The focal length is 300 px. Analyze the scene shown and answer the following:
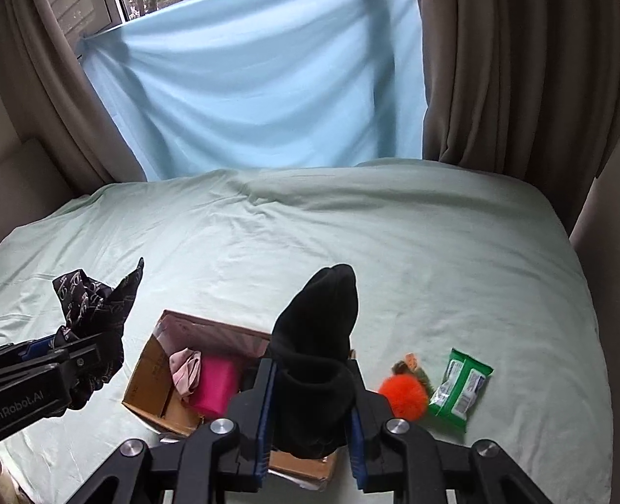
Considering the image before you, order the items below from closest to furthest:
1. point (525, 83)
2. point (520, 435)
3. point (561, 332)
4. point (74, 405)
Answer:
point (74, 405) < point (520, 435) < point (561, 332) < point (525, 83)

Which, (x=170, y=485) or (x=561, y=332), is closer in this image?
(x=170, y=485)

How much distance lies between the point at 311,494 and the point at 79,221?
1160 millimetres

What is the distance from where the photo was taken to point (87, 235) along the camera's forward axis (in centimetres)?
85.6

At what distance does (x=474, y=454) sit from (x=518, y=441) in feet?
1.349

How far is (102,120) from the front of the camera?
0.906m

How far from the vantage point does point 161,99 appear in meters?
0.957

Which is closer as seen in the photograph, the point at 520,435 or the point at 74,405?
the point at 74,405

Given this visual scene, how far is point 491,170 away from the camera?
27.97 inches

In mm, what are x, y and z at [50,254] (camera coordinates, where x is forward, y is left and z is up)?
(783, 930, 33)

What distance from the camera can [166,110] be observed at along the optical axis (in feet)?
3.250

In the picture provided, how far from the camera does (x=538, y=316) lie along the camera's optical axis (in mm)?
419

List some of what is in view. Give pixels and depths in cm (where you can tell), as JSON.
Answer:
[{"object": "orange fluffy ball", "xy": [404, 397], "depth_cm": 34.5}, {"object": "green packet", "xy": [462, 385], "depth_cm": 35.1}, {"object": "light blue cloth", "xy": [257, 81], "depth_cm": 87.6}, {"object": "bed", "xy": [404, 253], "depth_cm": 57.0}, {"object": "tie", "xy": [96, 311]}, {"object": "pink cloth", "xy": [186, 370], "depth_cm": 40.1}]

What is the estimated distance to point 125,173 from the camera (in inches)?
43.37

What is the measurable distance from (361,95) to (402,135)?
0.633 feet

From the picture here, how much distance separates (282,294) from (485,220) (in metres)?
0.465

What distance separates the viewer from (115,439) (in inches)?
14.84

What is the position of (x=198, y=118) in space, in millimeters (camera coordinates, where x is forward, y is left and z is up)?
(1006, 414, 518)
